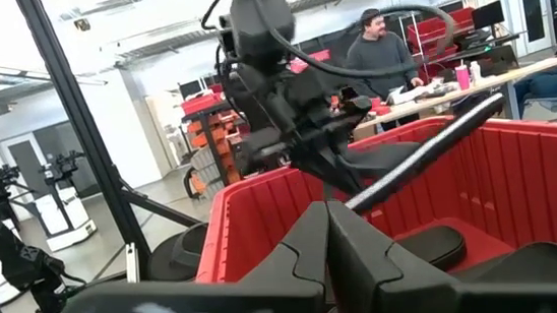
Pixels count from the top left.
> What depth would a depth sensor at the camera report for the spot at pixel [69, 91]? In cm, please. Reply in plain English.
71.7cm.
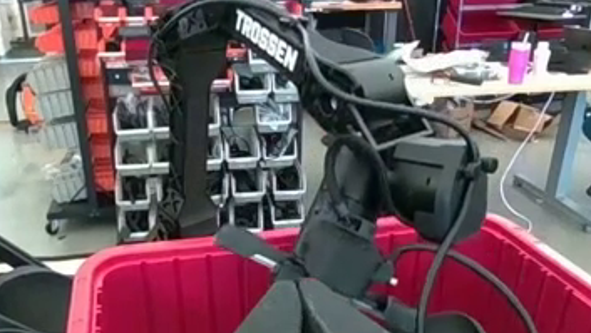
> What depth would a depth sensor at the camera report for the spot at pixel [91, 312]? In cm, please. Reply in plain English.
41.4cm.
